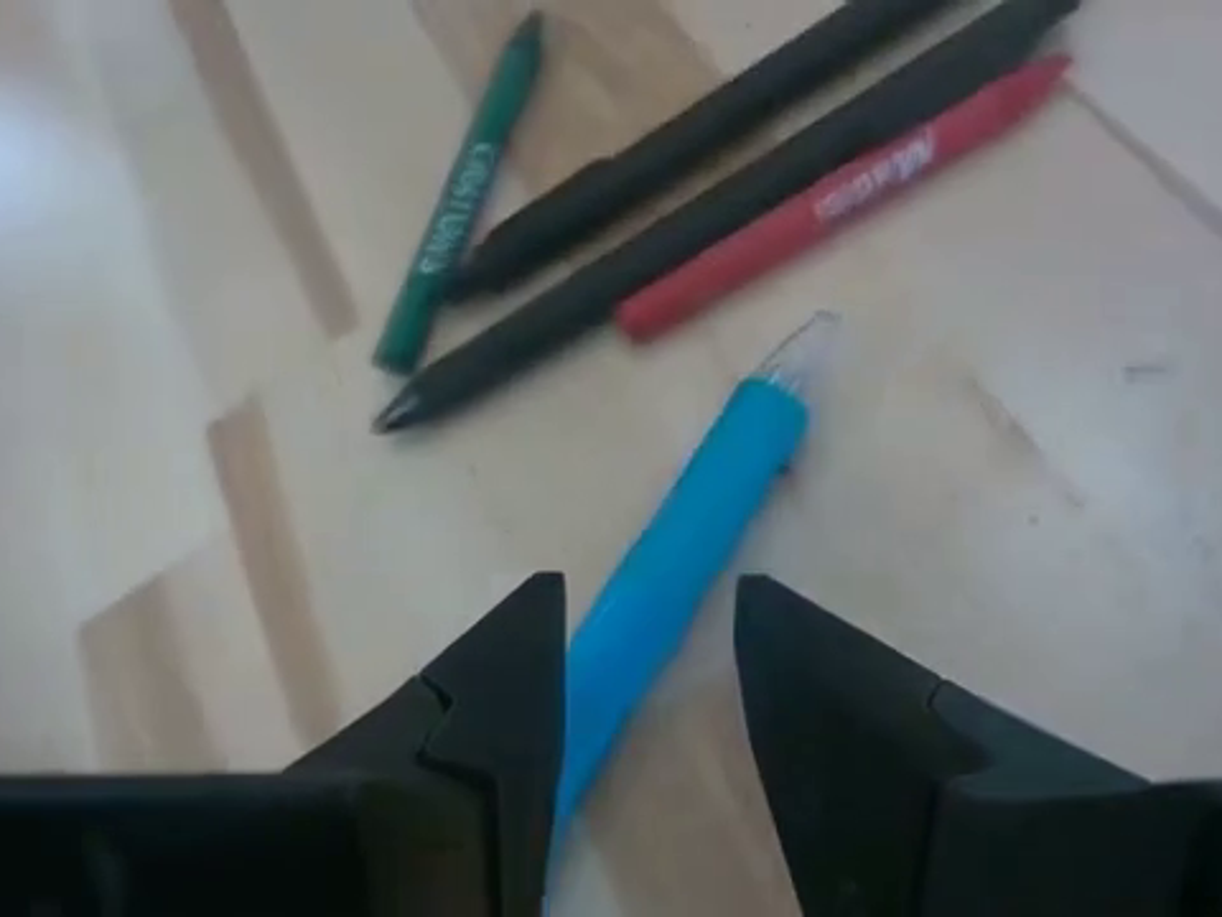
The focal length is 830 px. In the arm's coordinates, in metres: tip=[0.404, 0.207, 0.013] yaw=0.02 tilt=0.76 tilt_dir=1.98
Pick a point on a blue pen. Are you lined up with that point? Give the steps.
Blue pen: at (686, 546)
Spot straight below the gripper: (686, 623)
Error right in the image ≈ 0.000 m
Error up in the image ≈ 0.011 m
Image right, in the arm's axes = (cos(yaw), sin(yaw)) = (cos(0.02), sin(0.02)) = (1.000, 0.020)
Image up, in the arm's axes = (-sin(yaw), cos(yaw)) = (-0.020, 1.000)
Move = error right × image right + error up × image up = 0.000 × (1.000, 0.020) + 0.011 × (-0.020, 1.000) = (0.000, 0.011) m
New position = tip + move = (0.404, 0.207) + (0.000, 0.011) = (0.404, 0.218) m
Distance to move = √(0.000² + 0.011²) = 0.011 m
Lined up (within 0.02 m)? 0.011 < 0.02, so yes
